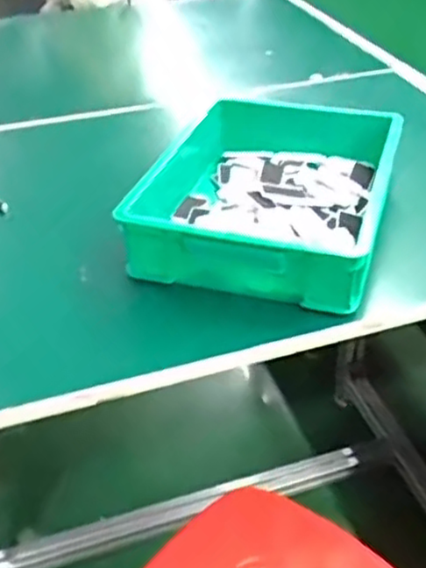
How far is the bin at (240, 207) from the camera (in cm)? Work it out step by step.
Opposite edges: (113, 208), (373, 254)
True size ≈ 31.3 cm
Apparent size = √((373 − 113)² + (254 − 208)²) = 264 px
Focal length ≈ 690 px
Depth = focal length × true size ÷ apparent size = 690 × 31.3 ÷ 264 = 81.8 cm
